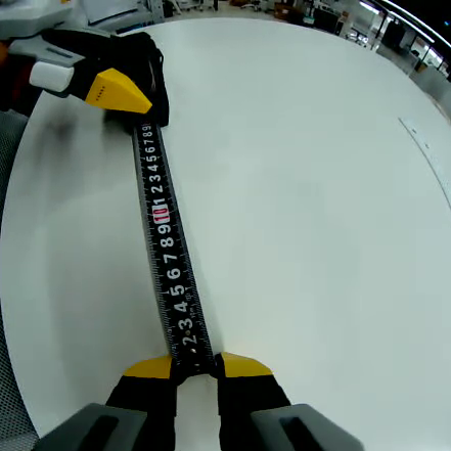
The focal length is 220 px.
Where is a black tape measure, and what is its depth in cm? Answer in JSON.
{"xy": [177, 296], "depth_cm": 11.8}
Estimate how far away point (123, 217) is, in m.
0.150
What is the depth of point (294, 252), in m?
0.140
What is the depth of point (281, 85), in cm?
18.9
